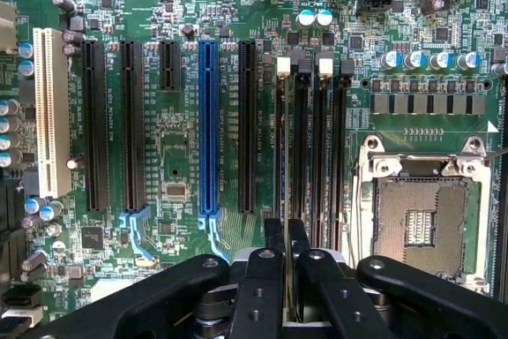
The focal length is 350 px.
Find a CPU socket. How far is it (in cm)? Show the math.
Pixel: (421, 216)
Edge pixels: (350, 211), (488, 214)
Size in the image = √((488 − 350)² + (214 − 211)²) = 138 px
True size ≈ 7.7 cm
Depth = focal length × true size / size in the image = 350 × 7.7 / 138 = 19.5 cm
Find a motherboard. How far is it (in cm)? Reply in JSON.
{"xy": [179, 137], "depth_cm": 18.9}
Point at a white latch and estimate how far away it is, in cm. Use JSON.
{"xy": [283, 68], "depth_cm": 16.8}
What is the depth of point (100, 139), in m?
0.186
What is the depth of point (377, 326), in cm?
7.1
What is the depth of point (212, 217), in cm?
17.8
